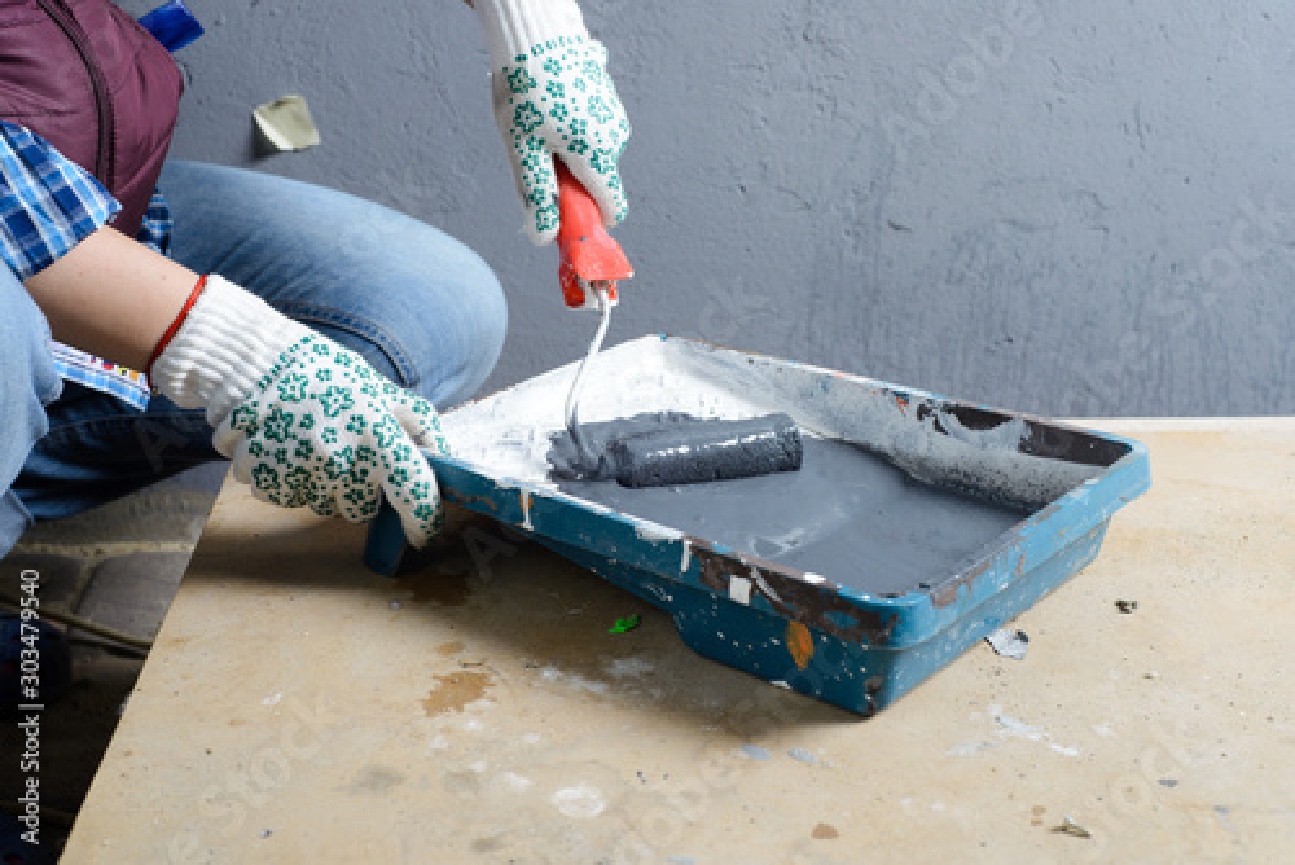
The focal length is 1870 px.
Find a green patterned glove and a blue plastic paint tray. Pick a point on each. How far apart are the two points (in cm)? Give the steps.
Green patterned glove: at (301, 413), depth ≈ 97.4 cm
Blue plastic paint tray: at (806, 532), depth ≈ 100.0 cm
Offset in the image plane ≈ 27.3 cm
Depth offset = 100.0 - 97.4 = 2.6 cm
Total distance = √(offset in the image plane² + depth offset²) = √(27.3² + 2.6²) = 27.4 cm
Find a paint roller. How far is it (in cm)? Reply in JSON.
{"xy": [641, 446], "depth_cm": 104.0}
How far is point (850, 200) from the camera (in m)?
1.503
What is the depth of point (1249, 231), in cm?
155.3
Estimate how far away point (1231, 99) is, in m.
1.512
